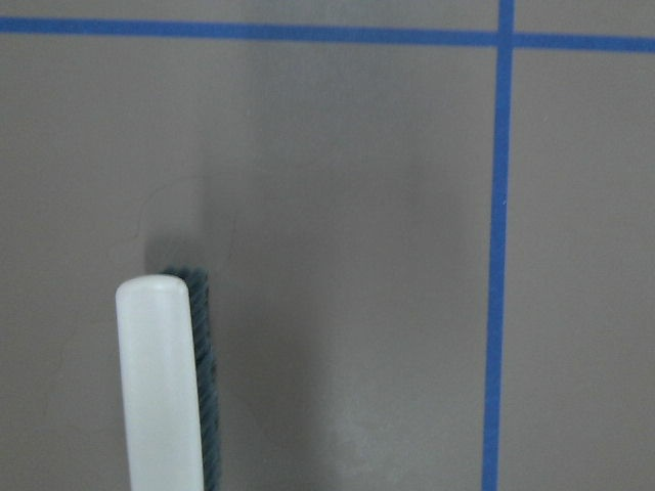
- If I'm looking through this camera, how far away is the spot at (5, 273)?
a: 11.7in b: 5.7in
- a
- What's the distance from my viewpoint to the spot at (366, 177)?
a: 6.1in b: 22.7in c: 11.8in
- c
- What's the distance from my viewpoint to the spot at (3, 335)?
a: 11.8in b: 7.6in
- a
